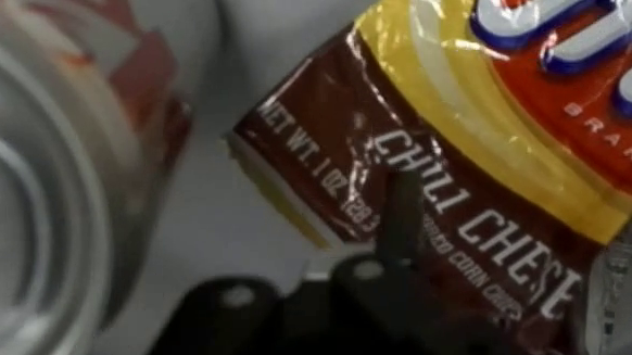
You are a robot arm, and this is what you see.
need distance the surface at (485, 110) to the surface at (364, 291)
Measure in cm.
6.9 centimetres
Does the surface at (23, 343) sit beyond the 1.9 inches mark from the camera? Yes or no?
yes
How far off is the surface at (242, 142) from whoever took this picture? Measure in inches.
7.2 inches
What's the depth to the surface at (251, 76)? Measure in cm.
18.8 centimetres
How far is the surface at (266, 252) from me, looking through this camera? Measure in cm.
20.4 centimetres
